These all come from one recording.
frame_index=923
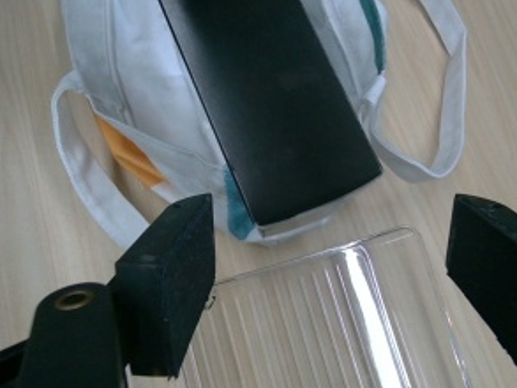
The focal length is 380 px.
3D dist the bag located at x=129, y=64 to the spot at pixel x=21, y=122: 88 mm
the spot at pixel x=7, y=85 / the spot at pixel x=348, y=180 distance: 278 mm
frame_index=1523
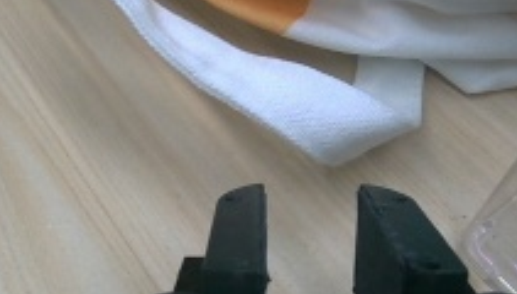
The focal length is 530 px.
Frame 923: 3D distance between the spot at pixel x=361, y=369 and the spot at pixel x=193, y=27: 255 mm
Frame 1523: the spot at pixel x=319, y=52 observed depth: 187 mm
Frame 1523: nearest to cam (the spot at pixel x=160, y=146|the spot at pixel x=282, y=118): The spot at pixel x=282, y=118
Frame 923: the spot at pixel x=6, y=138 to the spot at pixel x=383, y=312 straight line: 309 mm
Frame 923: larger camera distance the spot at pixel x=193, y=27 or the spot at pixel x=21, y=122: The spot at pixel x=21, y=122
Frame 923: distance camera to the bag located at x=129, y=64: 295 mm
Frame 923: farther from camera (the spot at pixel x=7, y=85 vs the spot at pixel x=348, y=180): The spot at pixel x=7, y=85
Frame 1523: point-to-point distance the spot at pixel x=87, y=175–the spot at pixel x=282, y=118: 69 mm
